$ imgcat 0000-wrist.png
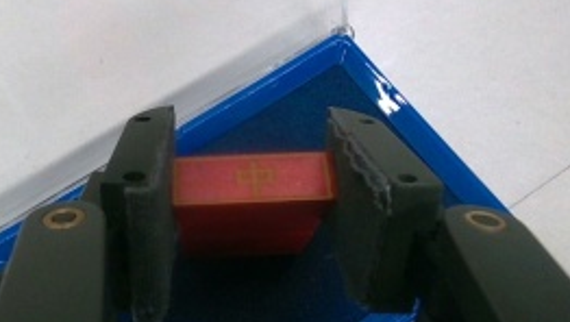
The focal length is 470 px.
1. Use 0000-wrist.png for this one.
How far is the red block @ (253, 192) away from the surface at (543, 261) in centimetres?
~5 cm
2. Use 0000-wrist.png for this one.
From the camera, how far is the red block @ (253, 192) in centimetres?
~10 cm
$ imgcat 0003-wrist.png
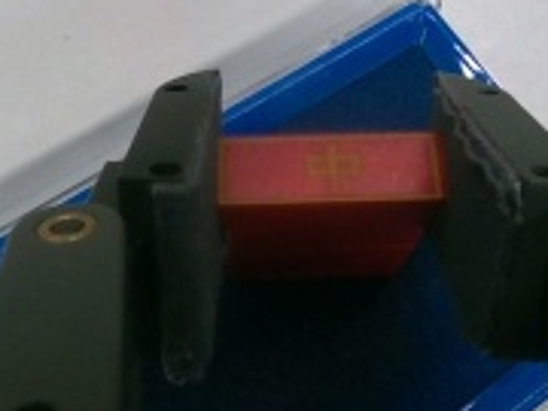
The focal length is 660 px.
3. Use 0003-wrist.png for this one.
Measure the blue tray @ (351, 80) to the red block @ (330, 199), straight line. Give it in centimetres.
~5 cm
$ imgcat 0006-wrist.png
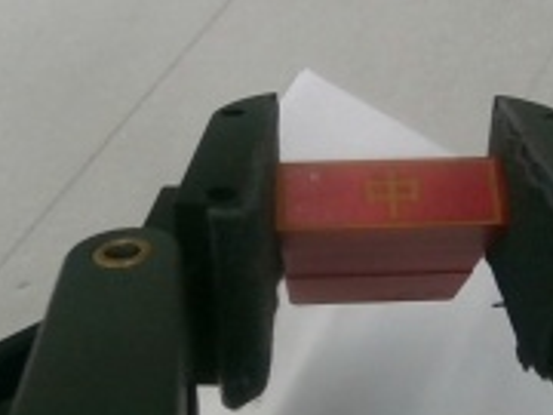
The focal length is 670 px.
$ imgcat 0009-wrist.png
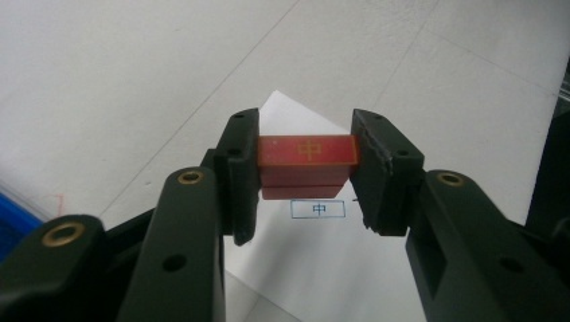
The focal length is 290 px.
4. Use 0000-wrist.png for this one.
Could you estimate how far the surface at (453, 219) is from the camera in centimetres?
~8 cm
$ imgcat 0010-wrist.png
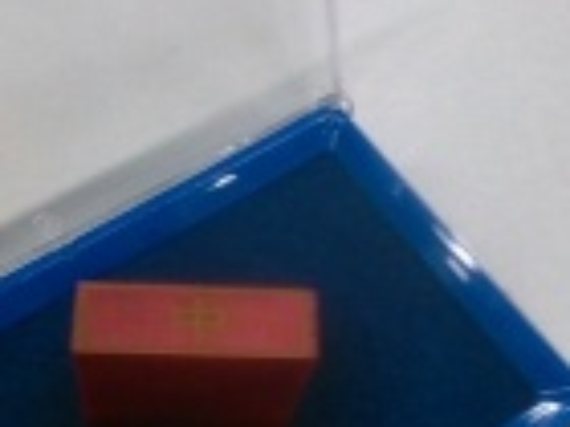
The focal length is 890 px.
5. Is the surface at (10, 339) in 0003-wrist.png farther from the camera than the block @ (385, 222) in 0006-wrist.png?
No
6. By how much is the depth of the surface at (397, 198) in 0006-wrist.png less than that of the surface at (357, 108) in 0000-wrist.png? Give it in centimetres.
5 cm
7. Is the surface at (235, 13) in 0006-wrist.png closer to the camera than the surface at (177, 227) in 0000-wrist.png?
No
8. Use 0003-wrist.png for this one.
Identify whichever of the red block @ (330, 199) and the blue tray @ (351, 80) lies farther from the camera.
The blue tray
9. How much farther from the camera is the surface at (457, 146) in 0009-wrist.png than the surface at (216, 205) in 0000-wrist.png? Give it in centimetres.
9 cm
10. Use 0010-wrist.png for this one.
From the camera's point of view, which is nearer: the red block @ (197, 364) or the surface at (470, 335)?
The red block @ (197, 364)
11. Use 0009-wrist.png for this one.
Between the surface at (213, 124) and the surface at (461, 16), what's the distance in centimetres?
~22 cm
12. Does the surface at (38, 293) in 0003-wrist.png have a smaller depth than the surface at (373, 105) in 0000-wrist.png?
Yes
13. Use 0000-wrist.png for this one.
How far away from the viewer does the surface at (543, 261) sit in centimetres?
~7 cm
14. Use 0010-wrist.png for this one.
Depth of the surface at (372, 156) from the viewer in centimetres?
~19 cm
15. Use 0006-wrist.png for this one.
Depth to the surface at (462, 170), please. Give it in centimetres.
~10 cm
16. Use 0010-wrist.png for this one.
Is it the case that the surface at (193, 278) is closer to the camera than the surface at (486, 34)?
Yes
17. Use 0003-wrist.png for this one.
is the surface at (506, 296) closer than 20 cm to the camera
Yes
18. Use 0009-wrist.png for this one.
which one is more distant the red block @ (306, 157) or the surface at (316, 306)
The surface at (316, 306)
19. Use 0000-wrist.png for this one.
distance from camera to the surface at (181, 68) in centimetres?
~17 cm
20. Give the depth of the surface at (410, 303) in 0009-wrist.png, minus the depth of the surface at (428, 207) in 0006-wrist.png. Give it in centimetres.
4 cm
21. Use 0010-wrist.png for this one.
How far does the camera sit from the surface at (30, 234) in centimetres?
~19 cm
